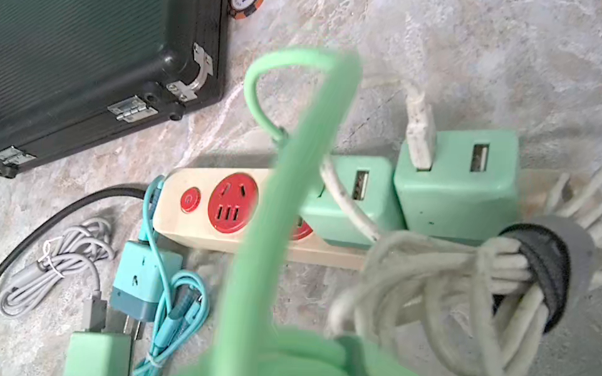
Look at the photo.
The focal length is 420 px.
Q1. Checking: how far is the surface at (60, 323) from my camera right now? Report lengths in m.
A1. About 0.334 m from the camera.

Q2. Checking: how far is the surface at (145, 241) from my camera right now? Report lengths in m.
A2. About 0.289 m from the camera.

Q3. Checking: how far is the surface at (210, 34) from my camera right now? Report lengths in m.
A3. About 0.327 m from the camera.

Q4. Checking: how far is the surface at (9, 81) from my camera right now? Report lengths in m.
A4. About 0.378 m from the camera.

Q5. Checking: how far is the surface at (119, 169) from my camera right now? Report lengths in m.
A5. About 0.366 m from the camera.

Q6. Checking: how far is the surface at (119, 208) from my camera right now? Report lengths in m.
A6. About 0.349 m from the camera.

